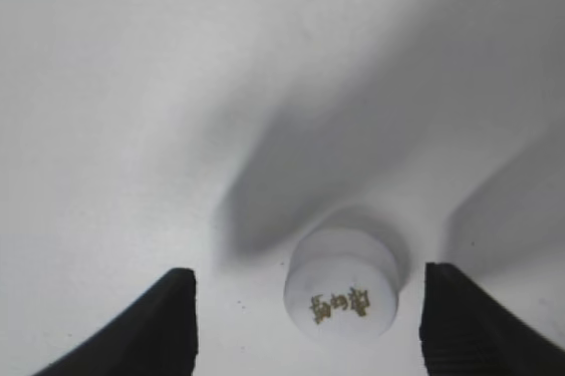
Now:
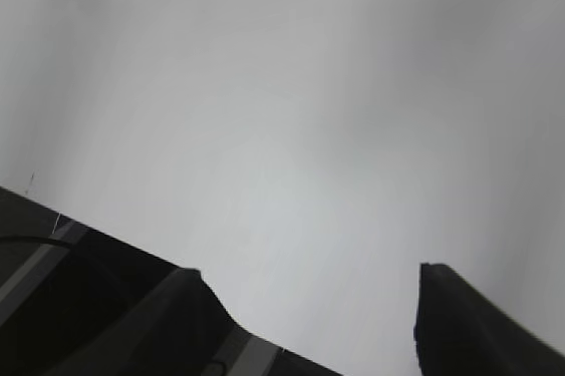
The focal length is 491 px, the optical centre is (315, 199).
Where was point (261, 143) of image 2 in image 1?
out of view
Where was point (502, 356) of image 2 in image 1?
on the gripper
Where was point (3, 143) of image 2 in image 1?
out of view
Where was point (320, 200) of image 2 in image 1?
out of view
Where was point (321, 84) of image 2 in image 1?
out of view
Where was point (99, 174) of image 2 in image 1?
out of view
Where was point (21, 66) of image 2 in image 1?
out of view
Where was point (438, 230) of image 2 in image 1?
out of view
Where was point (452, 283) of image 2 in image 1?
on the gripper
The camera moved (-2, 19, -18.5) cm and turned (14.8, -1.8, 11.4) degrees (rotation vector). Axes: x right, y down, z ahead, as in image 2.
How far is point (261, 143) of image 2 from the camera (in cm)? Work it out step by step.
Match in image 1: out of view, so can't triangulate
Depth ≈ 31.4 cm
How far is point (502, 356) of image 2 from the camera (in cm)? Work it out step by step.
Match in image 1: it moves with the camera, so can't triangulate
Depth ≈ 7.9 cm
